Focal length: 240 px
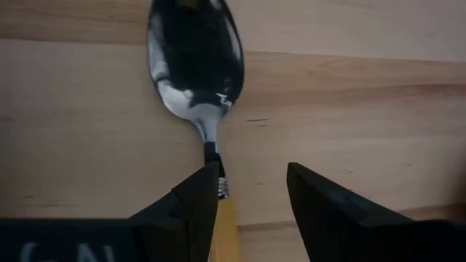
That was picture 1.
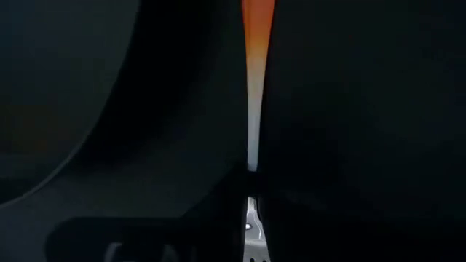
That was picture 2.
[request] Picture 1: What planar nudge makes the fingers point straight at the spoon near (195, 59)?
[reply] 0.029 m left, then 0.050 m up
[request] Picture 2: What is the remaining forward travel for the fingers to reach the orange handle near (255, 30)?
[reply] around 0.021 m
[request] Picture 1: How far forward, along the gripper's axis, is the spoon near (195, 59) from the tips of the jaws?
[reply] around 0.021 m
